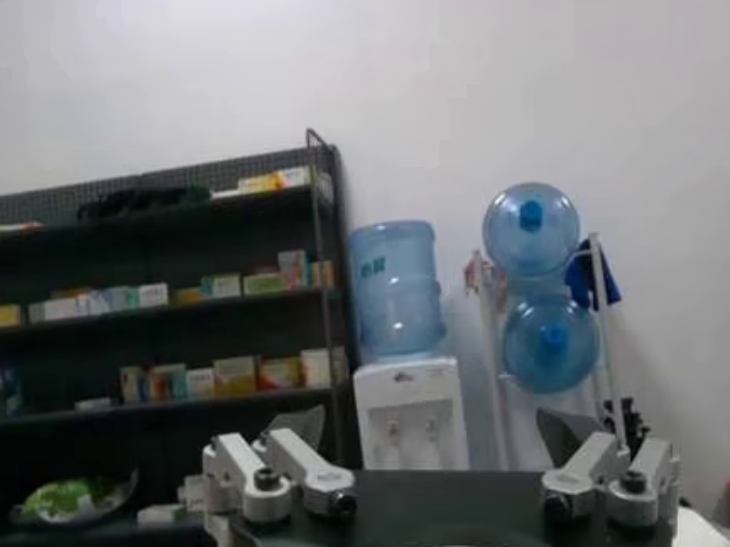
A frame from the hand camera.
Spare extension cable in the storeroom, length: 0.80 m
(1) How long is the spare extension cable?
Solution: The spare extension cable is 0.80 m long.
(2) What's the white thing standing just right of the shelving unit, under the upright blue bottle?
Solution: a water dispenser
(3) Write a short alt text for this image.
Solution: Robot gripper view of a dark shelf unit with boxes beside a water cooler and a rack of big blue bottles.
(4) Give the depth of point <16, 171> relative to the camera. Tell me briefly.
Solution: Approximately 2.29 meters.
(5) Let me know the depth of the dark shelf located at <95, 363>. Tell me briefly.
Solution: 2.14 meters.
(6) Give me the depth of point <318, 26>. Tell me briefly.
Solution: Approximately 2.10 meters.
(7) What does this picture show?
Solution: Gripper jaws at the bottom of the frame, with a stocked dark shelving unit, a white water dispenser and a bottle rack against a plain pale wall.
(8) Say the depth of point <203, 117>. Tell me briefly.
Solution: It's 2.16 meters away.
